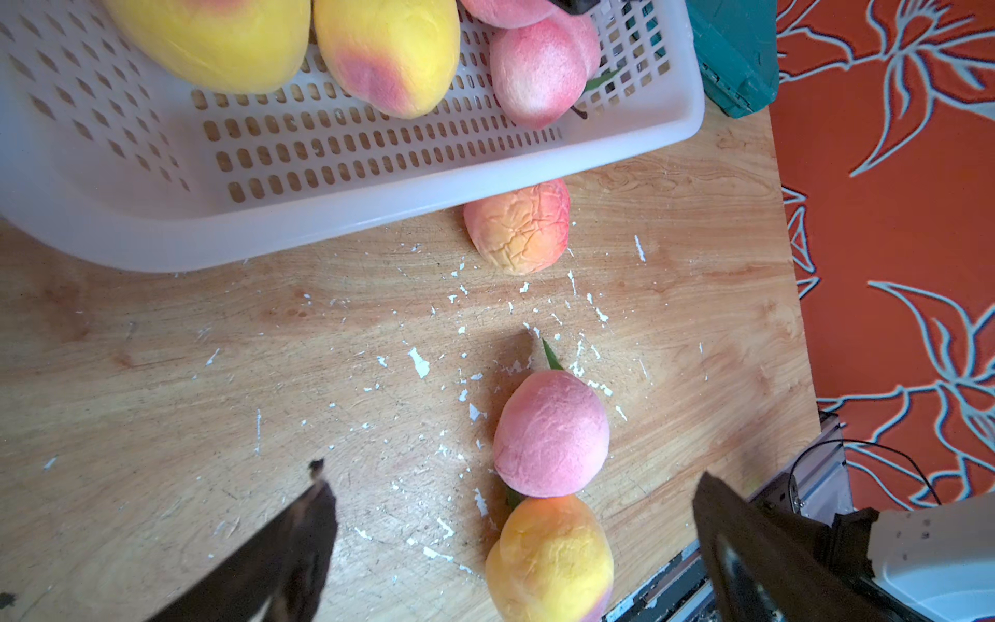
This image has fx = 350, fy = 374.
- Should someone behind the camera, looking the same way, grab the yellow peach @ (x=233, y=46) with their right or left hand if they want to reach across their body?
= right
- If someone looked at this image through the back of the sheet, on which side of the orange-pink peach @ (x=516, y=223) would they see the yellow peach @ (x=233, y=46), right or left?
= right
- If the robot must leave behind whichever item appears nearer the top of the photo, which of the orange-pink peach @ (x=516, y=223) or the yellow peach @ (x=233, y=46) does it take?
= the orange-pink peach
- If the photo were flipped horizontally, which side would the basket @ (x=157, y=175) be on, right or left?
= right
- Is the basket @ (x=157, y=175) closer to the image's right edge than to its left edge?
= no
